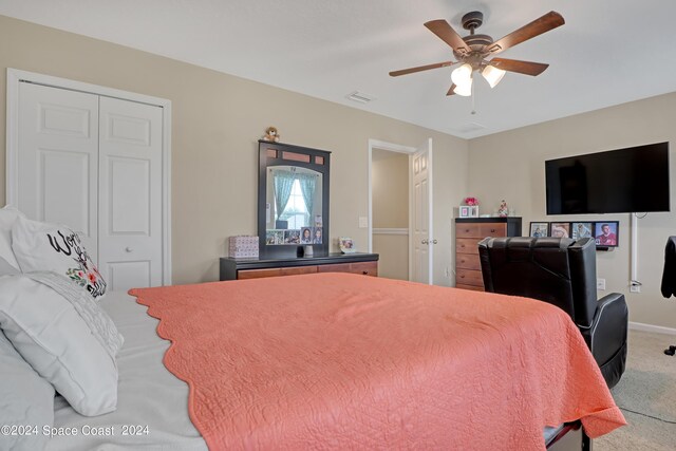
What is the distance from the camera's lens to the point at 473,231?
5035mm

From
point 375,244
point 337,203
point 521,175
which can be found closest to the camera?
point 337,203

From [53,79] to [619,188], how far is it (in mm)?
5417

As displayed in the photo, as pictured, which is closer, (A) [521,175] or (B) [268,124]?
(B) [268,124]

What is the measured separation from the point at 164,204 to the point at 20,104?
44.0 inches

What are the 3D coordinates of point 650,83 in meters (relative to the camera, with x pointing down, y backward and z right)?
(-1.42, -3.52, 3.13)

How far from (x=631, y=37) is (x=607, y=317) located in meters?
2.13

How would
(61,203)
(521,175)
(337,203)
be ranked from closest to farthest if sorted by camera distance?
(61,203), (337,203), (521,175)

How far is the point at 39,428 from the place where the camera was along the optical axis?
527mm

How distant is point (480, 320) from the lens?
1209 mm

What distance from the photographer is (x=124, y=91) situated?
278 cm

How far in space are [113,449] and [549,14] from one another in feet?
8.03

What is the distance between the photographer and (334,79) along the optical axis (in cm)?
343

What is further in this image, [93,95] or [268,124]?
[268,124]

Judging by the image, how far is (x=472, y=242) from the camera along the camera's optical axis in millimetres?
5039

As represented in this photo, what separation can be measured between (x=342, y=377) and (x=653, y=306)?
4.64 meters

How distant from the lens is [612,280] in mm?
4152

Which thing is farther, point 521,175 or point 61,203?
point 521,175

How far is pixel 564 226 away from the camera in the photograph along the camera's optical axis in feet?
14.8

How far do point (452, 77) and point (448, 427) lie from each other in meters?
2.38

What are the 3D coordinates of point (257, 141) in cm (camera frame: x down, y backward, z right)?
(-84, -348, -80)

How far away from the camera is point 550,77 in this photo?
3359mm

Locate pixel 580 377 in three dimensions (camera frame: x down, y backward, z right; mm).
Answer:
(577, -1330, 920)
